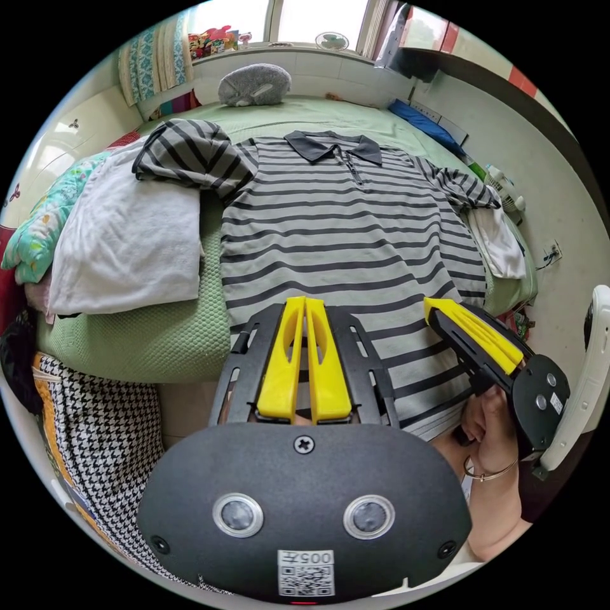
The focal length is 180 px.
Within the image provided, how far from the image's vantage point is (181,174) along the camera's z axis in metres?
0.18

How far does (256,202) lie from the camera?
0.27 metres

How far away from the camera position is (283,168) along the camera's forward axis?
298 mm

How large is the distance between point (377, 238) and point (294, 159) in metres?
0.27

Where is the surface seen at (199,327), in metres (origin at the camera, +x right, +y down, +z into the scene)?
(-0.144, 0.025, 0.212)

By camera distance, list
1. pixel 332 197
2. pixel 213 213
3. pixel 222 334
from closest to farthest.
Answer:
pixel 222 334, pixel 213 213, pixel 332 197

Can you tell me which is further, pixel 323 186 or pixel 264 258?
pixel 323 186

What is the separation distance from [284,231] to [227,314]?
0.483 feet

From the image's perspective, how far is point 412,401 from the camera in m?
0.17

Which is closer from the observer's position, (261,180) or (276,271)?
(276,271)

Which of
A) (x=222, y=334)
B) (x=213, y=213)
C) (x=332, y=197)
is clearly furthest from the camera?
(x=332, y=197)

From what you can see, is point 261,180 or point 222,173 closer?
point 222,173

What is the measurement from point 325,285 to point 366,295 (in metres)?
0.06

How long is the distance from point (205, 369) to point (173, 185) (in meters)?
0.28

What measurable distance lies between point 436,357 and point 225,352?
27.3 centimetres

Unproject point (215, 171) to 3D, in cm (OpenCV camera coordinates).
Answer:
(-15.6, -23.3, 22.7)

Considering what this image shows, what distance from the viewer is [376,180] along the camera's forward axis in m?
0.31

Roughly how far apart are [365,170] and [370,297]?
0.32 m

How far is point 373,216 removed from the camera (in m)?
0.27

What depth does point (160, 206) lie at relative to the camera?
0.562 ft

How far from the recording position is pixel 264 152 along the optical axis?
311 millimetres

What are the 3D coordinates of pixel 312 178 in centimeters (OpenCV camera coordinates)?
(1.2, -25.3, 29.6)

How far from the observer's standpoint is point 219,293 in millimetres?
223
